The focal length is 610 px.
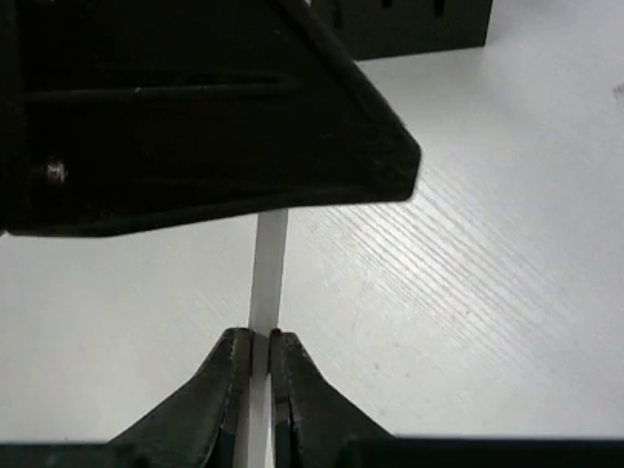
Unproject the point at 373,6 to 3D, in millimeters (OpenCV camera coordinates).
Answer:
(37, -138, 379)

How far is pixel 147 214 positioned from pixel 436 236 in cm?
28.5

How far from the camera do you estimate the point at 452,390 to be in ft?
1.109

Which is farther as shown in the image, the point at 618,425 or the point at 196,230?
the point at 196,230

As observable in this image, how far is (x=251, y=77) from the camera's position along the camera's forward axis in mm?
105

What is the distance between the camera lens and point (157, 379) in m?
0.362

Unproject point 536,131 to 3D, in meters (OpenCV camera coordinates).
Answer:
(0.138, -0.063, 0.390)

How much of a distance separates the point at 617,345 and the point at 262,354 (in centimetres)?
25.9

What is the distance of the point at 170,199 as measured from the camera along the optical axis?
109 millimetres

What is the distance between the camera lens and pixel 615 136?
0.382 m

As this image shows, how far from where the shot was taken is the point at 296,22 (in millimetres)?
102

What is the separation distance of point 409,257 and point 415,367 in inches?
2.58

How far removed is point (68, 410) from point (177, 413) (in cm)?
31.4

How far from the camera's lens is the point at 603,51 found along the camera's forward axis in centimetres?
40.5

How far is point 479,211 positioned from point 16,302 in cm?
30.8

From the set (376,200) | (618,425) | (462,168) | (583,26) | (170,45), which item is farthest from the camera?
(583,26)

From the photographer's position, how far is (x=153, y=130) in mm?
103

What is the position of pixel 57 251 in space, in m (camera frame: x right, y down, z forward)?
(-0.176, 0.012, 0.406)

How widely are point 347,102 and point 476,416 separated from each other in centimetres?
26.3

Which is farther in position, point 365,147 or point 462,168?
point 462,168

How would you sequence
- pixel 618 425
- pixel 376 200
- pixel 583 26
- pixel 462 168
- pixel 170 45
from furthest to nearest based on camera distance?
pixel 583 26 → pixel 462 168 → pixel 618 425 → pixel 376 200 → pixel 170 45

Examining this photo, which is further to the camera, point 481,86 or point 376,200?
point 481,86

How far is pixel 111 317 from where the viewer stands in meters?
0.382
